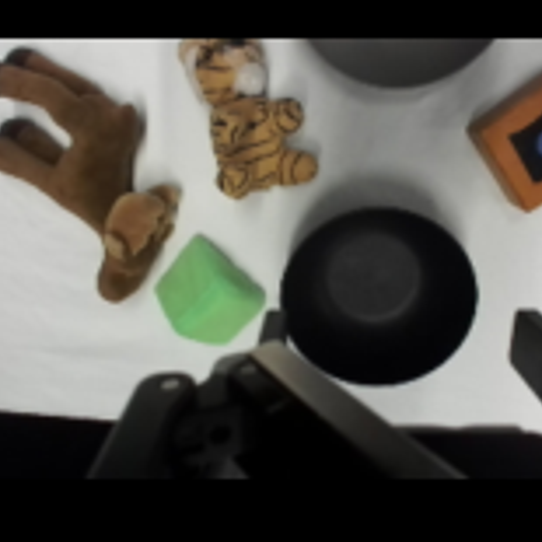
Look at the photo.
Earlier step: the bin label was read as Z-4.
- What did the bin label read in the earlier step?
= The bin label read Z-4.
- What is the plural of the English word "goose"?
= The plural of "goose" is "geese".
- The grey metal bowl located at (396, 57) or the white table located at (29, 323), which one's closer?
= grey metal bowl
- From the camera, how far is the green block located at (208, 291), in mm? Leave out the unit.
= 415
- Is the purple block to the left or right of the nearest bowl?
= The block is green, not purple, and it is to the left of the bowl.
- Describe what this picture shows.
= A gripper is over a white surface holding a brown plush animal, a striped tiger toy, a green block, two dark round bowl-like items and part of an orange object.
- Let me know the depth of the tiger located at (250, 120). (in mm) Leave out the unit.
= 348
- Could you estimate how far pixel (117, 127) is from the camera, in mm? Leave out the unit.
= 380
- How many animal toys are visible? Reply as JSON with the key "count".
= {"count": 2}
